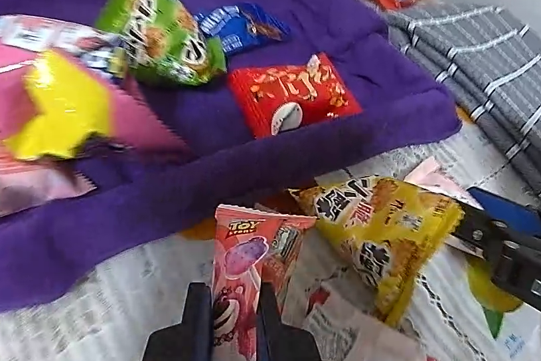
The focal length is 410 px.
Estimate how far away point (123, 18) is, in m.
0.21
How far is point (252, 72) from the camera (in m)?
0.24
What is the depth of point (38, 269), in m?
0.14
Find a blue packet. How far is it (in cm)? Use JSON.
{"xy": [241, 26], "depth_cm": 26.3}
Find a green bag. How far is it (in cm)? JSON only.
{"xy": [159, 36], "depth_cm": 20.5}
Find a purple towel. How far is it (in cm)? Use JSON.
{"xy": [116, 209], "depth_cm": 15.1}
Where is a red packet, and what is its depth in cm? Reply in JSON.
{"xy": [291, 96], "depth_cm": 22.0}
